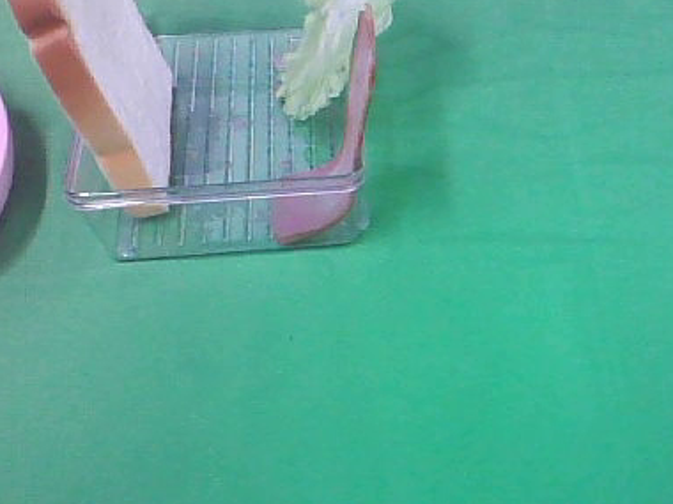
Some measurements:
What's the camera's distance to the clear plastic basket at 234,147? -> 47.0 centimeters
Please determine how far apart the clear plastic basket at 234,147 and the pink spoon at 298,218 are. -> 8.8 centimeters
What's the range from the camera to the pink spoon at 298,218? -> 40.9 centimeters
